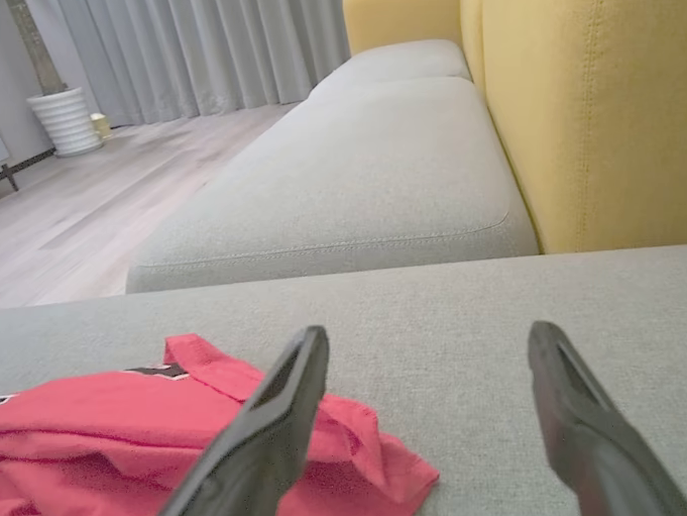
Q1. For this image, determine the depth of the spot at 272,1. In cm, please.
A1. 361

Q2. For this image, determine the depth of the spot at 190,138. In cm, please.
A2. 329

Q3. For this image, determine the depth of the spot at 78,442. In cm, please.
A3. 23

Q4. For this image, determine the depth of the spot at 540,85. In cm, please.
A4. 60

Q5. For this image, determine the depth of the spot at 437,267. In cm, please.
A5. 47

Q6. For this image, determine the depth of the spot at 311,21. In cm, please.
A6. 365

